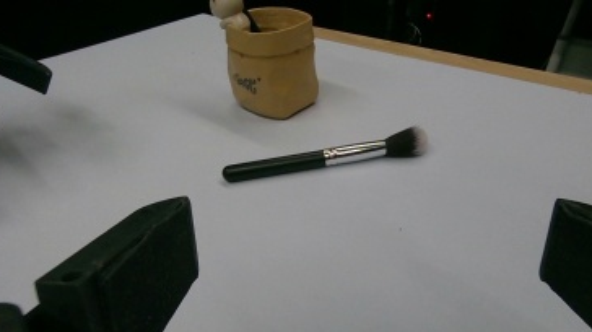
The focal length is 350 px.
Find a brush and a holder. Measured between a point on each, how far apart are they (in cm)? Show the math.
Brush: pixel (324, 155), depth ≈ 25.6 cm
Holder: pixel (272, 67), depth ≈ 29.1 cm
Difference in the image plane ≈ 8.8 cm
Depth difference = 29.1 - 25.6 = 3.5 cm
Distance = √(difference in the image plane² + depth difference²) = √(8.8² + 3.5²) = 9.5 cm
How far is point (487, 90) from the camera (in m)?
0.351
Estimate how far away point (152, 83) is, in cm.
39.7
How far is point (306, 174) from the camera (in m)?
0.258
